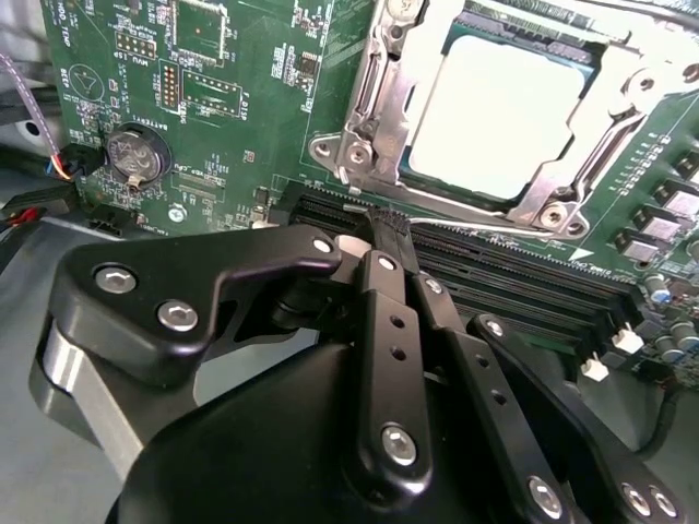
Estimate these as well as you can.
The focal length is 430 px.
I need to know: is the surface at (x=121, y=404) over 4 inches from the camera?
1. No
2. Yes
1. No
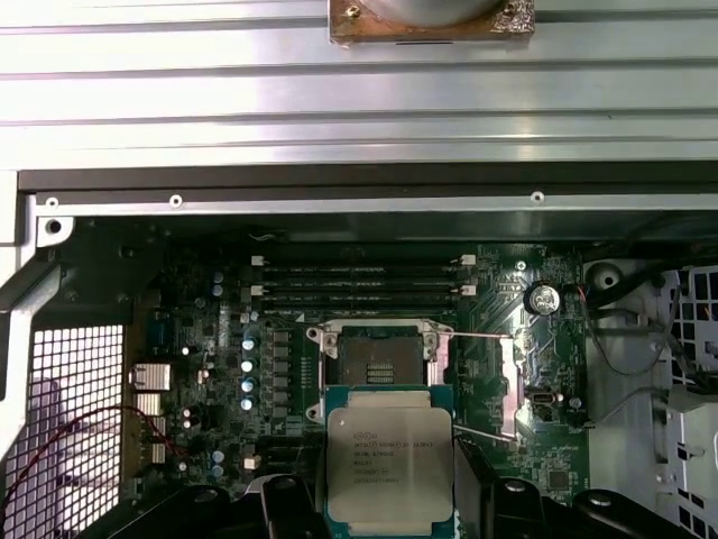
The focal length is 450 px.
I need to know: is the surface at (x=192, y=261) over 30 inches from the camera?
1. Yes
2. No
2. No
